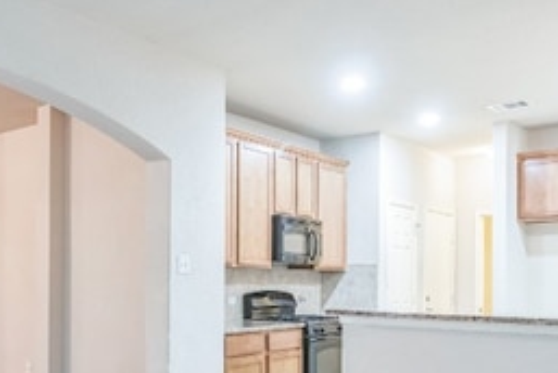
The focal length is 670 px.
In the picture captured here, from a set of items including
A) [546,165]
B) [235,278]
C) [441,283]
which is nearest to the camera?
[235,278]

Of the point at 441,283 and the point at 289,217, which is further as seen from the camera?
the point at 441,283

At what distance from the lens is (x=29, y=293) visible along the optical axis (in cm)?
623

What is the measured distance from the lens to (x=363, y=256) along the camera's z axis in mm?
7409

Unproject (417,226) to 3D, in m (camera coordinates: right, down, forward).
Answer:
(1.52, 0.49, 8.12)

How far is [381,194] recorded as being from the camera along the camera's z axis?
7413mm

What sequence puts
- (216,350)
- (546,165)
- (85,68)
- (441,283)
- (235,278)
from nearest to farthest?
1. (85,68)
2. (216,350)
3. (235,278)
4. (546,165)
5. (441,283)

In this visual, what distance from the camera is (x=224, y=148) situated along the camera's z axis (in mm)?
5192

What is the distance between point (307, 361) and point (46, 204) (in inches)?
104

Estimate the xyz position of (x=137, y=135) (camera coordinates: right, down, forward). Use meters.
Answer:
(-0.90, -0.32, 4.26)

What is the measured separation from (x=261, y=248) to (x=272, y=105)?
1298 millimetres

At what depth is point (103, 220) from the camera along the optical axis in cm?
546

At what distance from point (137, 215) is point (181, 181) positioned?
0.83 m

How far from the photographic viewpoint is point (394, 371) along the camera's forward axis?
4024 mm

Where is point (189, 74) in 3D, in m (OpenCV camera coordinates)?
(-0.64, -0.76, 4.79)

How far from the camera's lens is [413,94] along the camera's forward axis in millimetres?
5997

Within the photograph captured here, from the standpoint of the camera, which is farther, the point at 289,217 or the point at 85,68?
the point at 289,217

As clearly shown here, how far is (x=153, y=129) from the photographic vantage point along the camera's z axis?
172 inches

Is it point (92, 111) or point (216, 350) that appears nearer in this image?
point (92, 111)

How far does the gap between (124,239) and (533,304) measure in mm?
4167

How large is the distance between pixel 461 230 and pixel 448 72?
402 centimetres

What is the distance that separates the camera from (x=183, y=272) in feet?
14.9

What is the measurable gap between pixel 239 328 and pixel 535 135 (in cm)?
367
